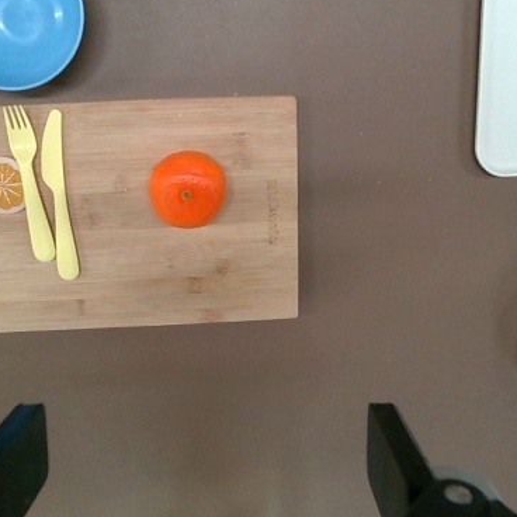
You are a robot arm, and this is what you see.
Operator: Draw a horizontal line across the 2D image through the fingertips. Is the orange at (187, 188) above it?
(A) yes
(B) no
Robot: (A) yes
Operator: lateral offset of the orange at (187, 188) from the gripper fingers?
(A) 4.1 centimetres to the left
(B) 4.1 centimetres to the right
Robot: (A) 4.1 centimetres to the left
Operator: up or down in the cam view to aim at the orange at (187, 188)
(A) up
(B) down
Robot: (A) up
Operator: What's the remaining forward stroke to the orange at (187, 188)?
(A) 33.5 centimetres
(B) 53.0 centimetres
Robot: (A) 33.5 centimetres
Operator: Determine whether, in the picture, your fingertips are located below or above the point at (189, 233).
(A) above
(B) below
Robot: (B) below
